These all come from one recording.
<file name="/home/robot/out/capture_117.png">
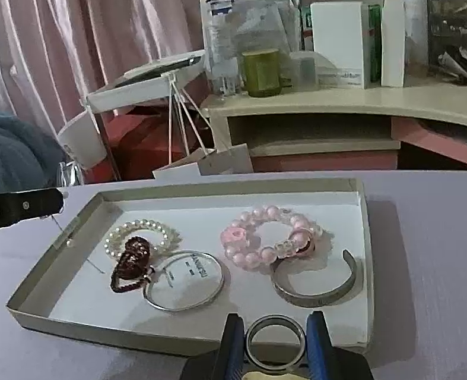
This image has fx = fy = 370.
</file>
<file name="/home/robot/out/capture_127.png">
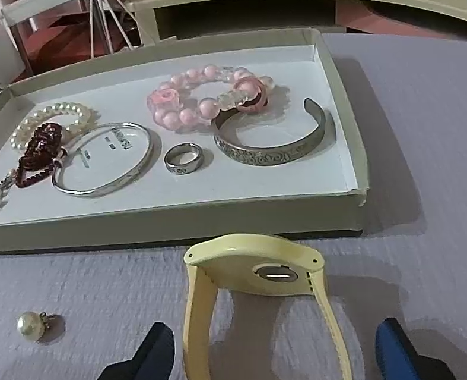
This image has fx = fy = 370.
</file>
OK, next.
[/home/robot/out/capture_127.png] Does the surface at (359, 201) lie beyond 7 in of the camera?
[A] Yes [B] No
B
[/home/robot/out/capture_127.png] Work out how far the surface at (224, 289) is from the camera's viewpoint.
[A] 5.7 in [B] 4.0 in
A
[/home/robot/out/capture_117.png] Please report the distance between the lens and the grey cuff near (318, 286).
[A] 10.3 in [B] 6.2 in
A
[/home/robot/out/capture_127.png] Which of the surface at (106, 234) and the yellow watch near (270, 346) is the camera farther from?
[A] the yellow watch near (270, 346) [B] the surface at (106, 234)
B
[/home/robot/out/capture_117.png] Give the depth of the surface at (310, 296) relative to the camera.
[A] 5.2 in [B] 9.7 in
B
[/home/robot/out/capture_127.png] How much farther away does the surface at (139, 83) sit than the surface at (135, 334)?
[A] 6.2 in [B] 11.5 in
A
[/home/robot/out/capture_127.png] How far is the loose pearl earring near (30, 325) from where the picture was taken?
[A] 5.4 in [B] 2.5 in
A
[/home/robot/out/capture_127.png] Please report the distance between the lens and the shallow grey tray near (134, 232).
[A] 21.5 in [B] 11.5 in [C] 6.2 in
C
